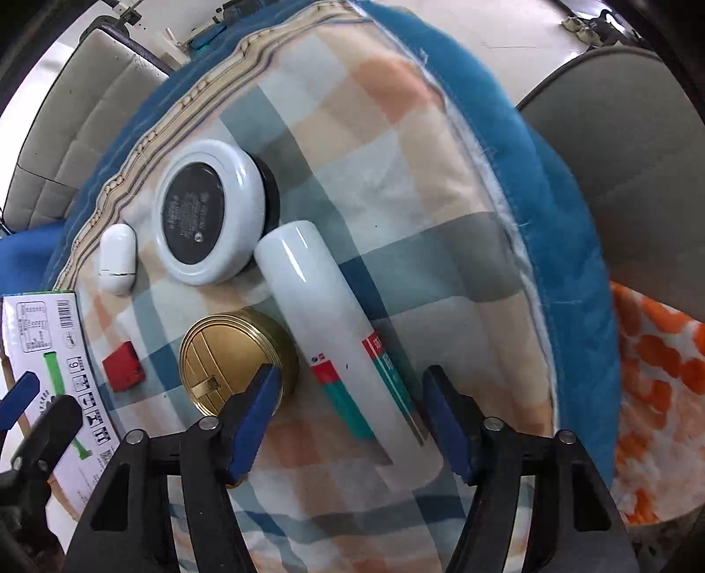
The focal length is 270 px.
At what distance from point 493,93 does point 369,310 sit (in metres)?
0.130

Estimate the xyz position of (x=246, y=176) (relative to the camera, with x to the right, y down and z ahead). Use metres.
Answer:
(-0.050, -0.059, 0.114)

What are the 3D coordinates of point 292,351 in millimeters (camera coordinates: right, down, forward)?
(-30, 28, 139)

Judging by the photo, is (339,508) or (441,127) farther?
(339,508)

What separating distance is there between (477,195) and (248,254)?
10.9 centimetres

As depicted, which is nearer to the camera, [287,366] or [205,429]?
[205,429]

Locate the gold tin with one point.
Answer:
(229,353)

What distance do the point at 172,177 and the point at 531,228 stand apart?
7.44 inches

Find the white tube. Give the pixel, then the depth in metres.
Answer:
(326, 318), 0.109 metres

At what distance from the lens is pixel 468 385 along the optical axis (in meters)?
0.119

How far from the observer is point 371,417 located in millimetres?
111

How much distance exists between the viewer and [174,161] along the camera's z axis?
0.391 ft

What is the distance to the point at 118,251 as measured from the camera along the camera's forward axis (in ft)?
0.500

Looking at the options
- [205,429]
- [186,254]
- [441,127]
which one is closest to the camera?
[205,429]

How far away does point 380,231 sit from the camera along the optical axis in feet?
0.390

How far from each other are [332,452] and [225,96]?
0.756 feet

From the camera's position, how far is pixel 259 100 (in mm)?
117

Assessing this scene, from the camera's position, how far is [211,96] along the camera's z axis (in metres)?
0.123

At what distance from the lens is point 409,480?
115 millimetres
